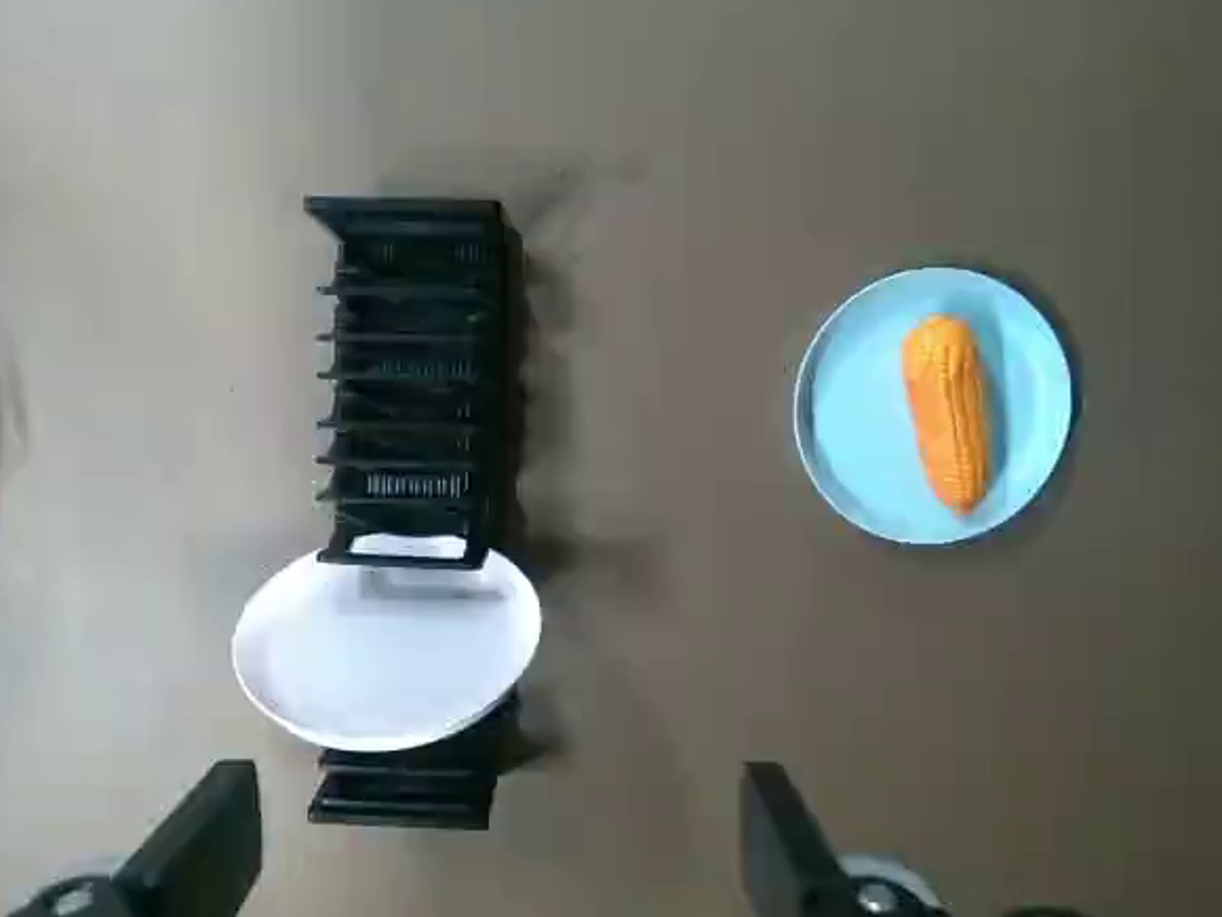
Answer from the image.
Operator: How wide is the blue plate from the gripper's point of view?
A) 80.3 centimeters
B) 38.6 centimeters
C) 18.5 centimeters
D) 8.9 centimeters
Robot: C
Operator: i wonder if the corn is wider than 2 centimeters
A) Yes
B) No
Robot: A
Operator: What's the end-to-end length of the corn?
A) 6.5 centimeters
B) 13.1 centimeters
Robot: B
